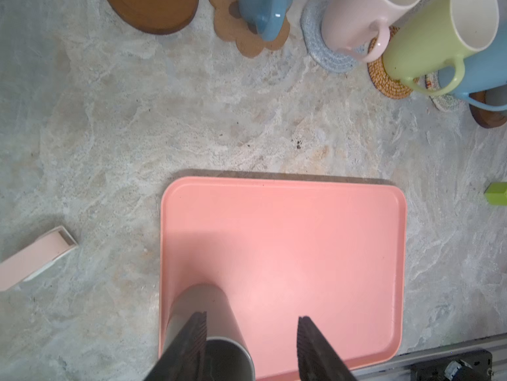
Tell me the along-axis distance from the gripper's tips to the pink tray at (298, 246). Report lengths in centimeters. -> 19.0 cm
Aligning with the bare brown wooden coaster at (158, 10). Lateral correction? Vertical correction, in centimeters? -> Left by 11.3 cm, then up by 15.0 cm
Which way should I jog the tool to line it up with the pink tray at (298, 246), left or right? -> Right
The bare brown wooden coaster at (158, 10): still ahead of the fingertips after they advance 57 cm in the direction they face? Return a boolean. -> False
